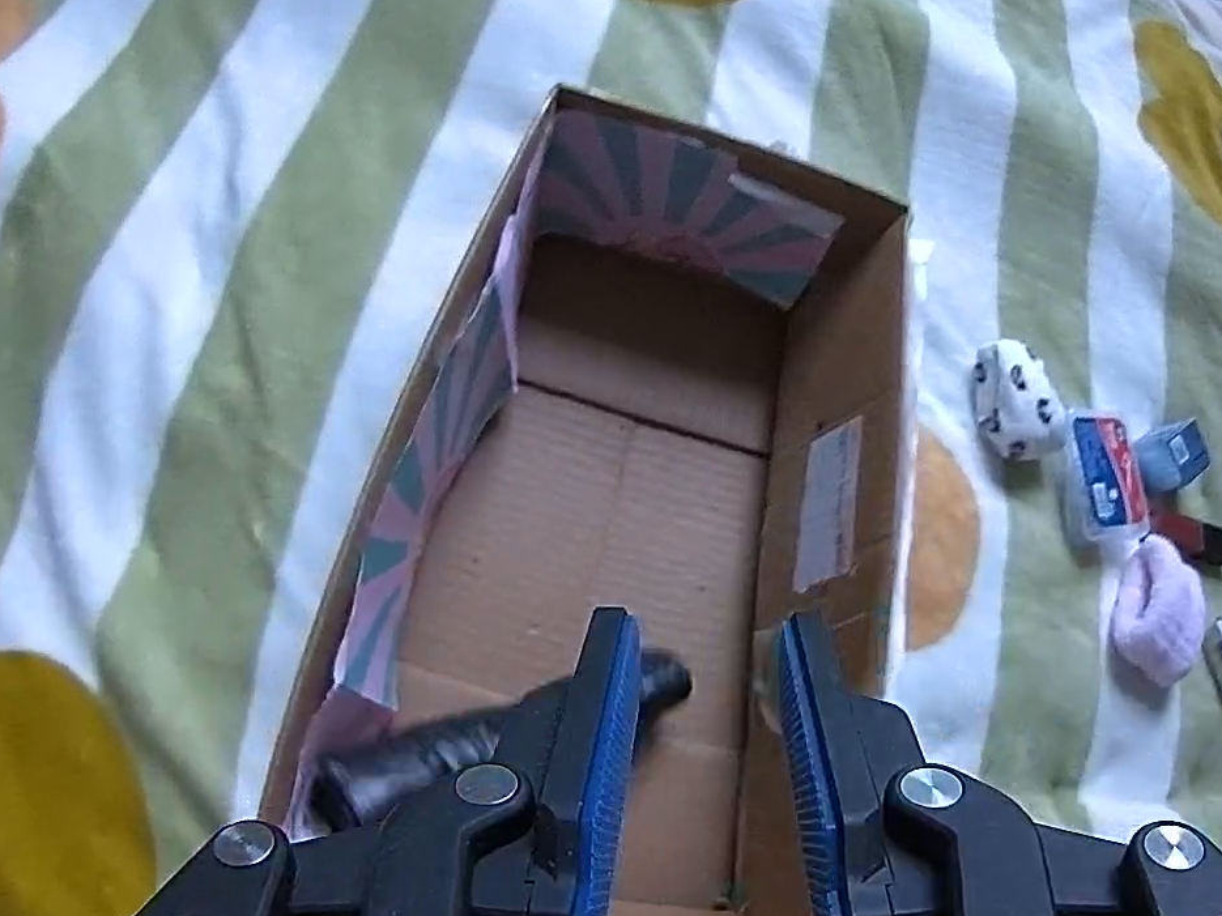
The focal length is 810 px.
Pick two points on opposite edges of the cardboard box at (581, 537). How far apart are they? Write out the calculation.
Actual span ≈ 17.1 cm
Opposite edges: (371, 473), (891, 631)
Apparent span = √((891 − 371)² + (631 − 473)²) = 543 px
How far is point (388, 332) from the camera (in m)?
0.334
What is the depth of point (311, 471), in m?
0.302
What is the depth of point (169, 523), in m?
0.277
